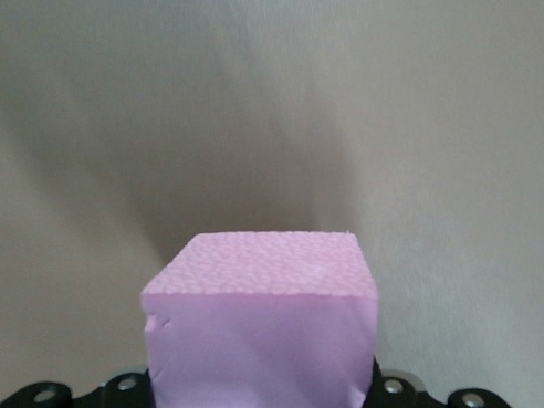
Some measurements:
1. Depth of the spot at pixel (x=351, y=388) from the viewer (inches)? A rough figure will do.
4 inches
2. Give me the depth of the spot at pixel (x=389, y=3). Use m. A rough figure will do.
0.18 metres
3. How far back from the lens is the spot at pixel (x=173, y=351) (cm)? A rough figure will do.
11 centimetres
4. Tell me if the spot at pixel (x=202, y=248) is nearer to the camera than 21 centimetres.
Yes
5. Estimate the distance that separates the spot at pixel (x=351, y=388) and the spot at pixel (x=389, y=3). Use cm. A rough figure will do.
15 centimetres
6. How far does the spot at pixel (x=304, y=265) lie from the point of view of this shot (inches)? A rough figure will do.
5 inches
